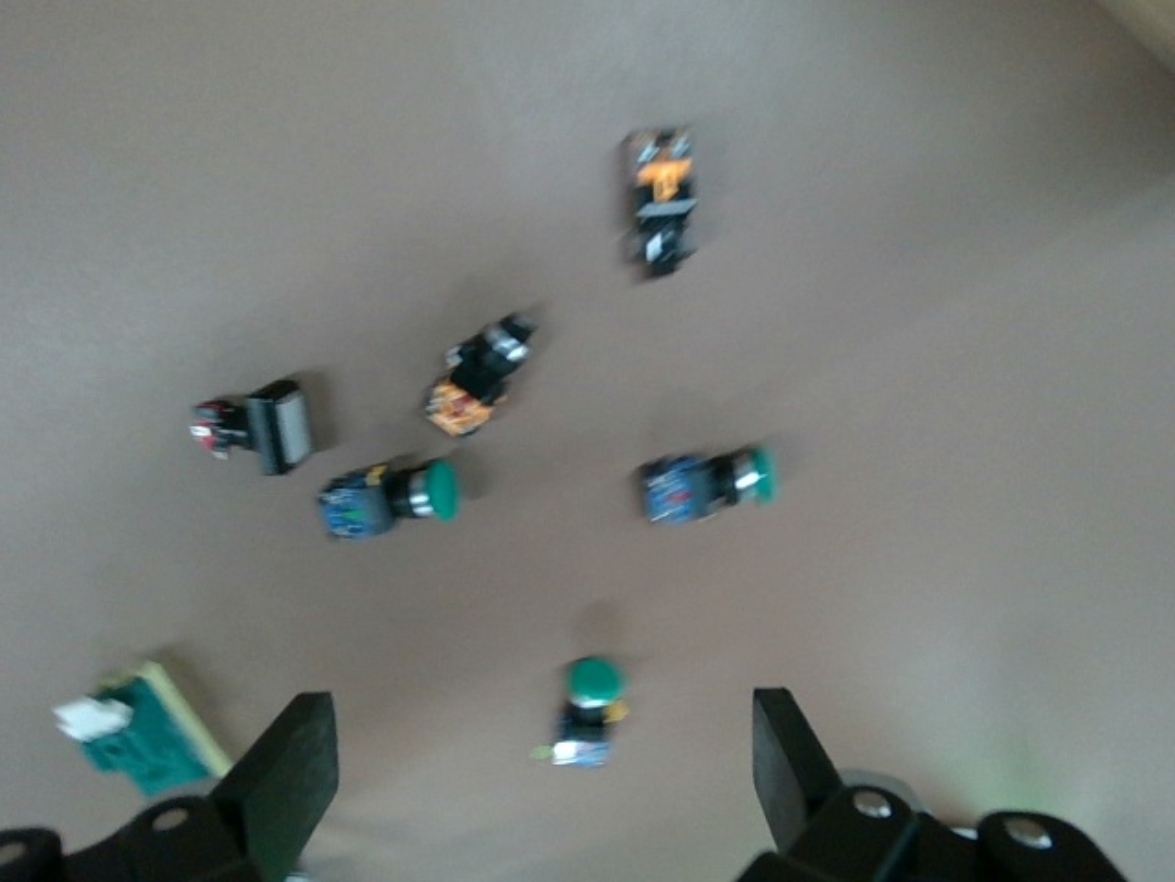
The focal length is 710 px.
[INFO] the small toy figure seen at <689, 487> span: 83 mm
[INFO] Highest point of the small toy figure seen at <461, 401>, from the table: 27 mm
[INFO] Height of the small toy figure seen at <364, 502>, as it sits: 33 mm
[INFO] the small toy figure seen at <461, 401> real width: 37 mm
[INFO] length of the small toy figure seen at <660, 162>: 74 mm
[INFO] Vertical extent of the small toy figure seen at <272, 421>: 32 mm
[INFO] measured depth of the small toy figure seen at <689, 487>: 438 mm
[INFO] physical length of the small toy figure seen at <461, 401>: 78 mm
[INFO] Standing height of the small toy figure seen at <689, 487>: 30 mm
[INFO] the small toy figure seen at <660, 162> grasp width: 33 mm
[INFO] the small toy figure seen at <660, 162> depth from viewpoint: 364 mm
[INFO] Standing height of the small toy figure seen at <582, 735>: 34 mm
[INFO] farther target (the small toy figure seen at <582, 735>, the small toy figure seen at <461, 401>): the small toy figure seen at <582, 735>
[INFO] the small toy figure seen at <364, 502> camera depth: 428 mm
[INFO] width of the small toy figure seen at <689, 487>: 33 mm
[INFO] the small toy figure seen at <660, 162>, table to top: 35 mm
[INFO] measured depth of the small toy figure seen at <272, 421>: 404 mm
